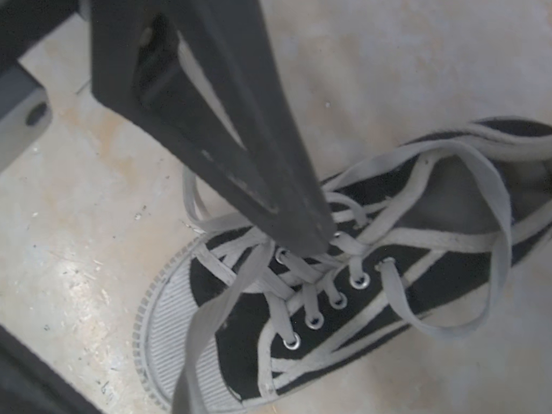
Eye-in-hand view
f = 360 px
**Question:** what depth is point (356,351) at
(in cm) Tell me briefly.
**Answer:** Measured from the camera, point (356,351) is 17.8cm away.

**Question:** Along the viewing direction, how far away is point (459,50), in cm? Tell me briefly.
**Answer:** In this image, the depth of point (459,50) is roughly 26.3cm.

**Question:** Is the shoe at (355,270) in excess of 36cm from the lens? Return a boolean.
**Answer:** False

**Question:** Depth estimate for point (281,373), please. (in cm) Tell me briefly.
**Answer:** From the lens, point (281,373) is about 17.8cm away.

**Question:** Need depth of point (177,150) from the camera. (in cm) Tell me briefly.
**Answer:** The z-distance from the camera to point (177,150) is 9.8cm.

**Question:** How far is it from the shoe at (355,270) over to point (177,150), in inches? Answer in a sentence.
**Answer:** Taking depth into account, the shoe at (355,270) and point (177,150) are 4.1in apart.

